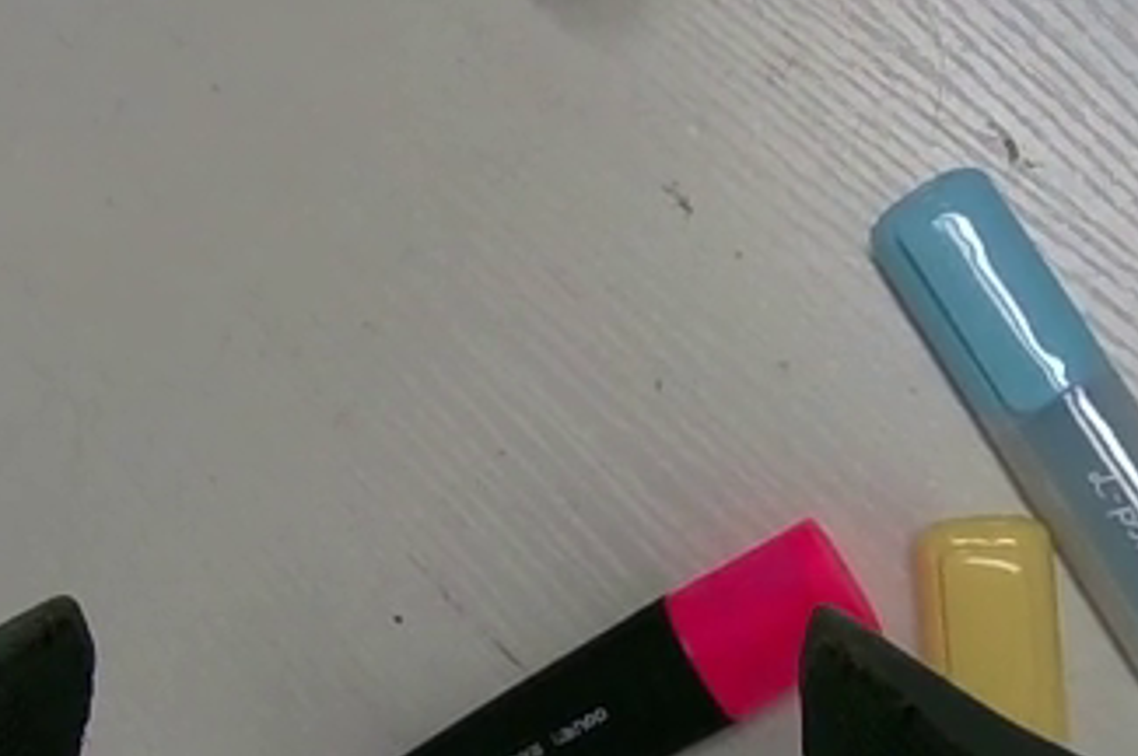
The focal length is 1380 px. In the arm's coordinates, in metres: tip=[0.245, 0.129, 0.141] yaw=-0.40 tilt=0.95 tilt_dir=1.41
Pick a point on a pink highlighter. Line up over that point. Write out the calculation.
Pink highlighter: at (695, 663)
Where the gripper would land: (663, 582)
Gap right in the picture ≈ 0.007 m
Gap up in the picture ≈ -0.014 m
Picture right, in the arm's axes = (cos(yaw), sin(yaw)) = (cos(-0.40), sin(-0.40)) = (0.921, -0.389)
Picture up, in the arm's axes = (-sin(yaw), cos(yaw)) = (0.389, 0.921)
Move = gap right * picture right + gap up * picture up = 0.007 * (0.921, -0.389) + (-0.014) * (0.389, 0.921) = (0.001, -0.016) m
Target = tip + move = (0.245, 0.129) + (0.001, -0.016) = (0.246, 0.113) m
Length of the move = sqrt(0.001^2 + (-0.016)^2) = 0.016 m
Lined up already (within 0.02 m)? 0.016 < 0.02, so yes
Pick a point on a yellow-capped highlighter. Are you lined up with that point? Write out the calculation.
Yellow-capped highlighter: at (992, 638)
Where the gripper would land: (663, 582)
Gap right in the picture ≈ 0.059 m
Gap up in the picture ≈ -0.009 m
Picture right, in the arm's axes = (cos(yaw), sin(yaw)) = (cos(-0.40), sin(-0.40)) = (0.921, -0.389)
Picture up, in the arm's axes = (-sin(yaw), cos(yaw)) = (0.389, 0.921)
Move = gap right * picture right + gap up * picture up = 0.059 * (0.921, -0.389) + (-0.009) * (0.389, 0.921) = (0.051, -0.031) m
Target = tip + move = (0.245, 0.129) + (0.051, -0.031) = (0.296, 0.098) m
Length of the move = sqrt(0.051^2 + (-0.031)^2) = 0.060 m
Lined up (within 0.02 m)? 0.060 >= 0.02, so no
